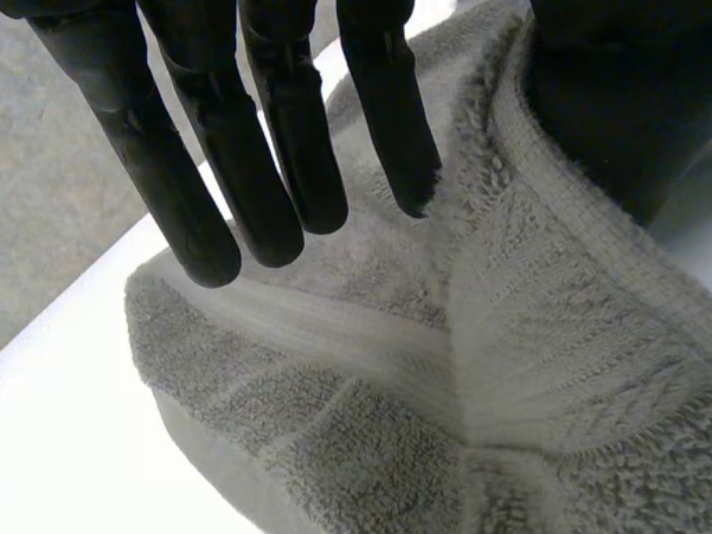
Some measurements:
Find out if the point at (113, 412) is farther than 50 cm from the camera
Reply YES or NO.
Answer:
NO
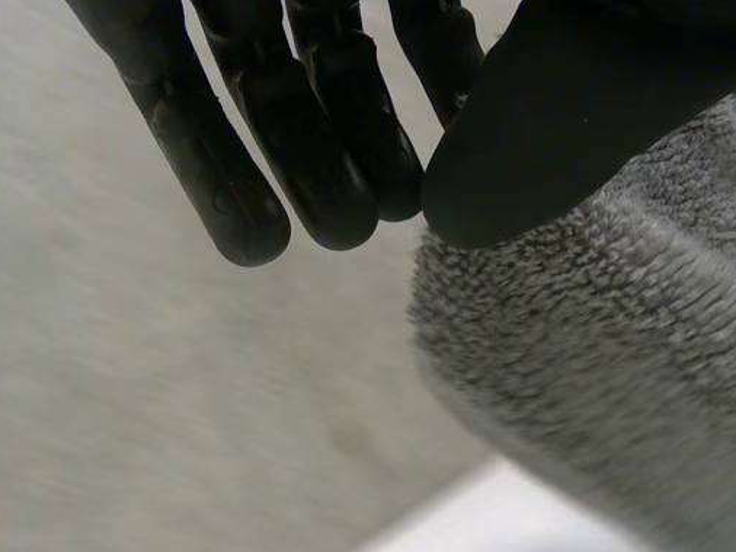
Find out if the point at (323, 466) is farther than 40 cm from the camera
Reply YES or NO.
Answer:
YES
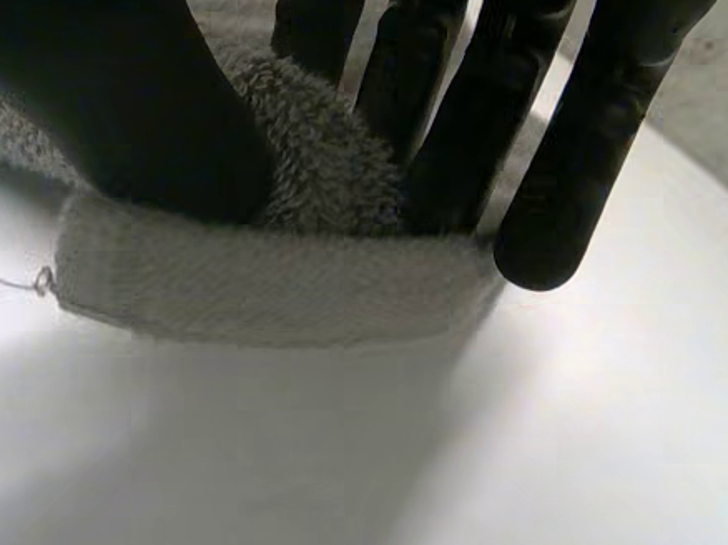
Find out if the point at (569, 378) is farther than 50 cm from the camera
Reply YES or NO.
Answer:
NO
